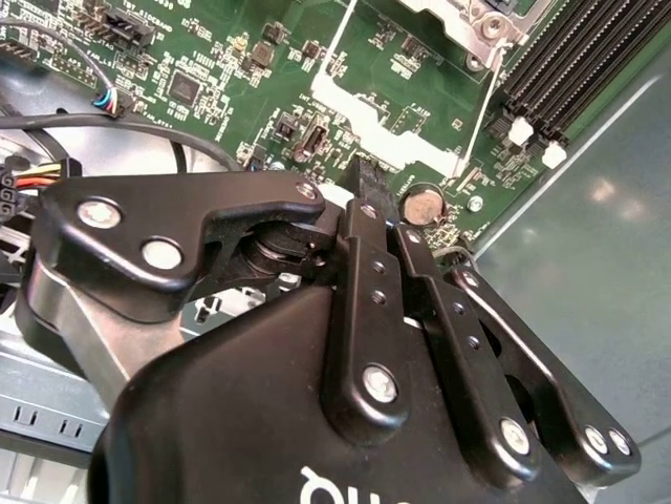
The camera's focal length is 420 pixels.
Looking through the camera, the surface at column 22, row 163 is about 8.4 inches away.
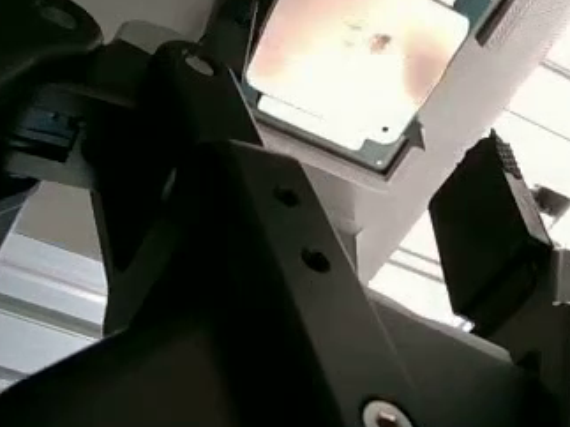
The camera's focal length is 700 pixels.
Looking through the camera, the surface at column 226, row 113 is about 4.3 inches away.
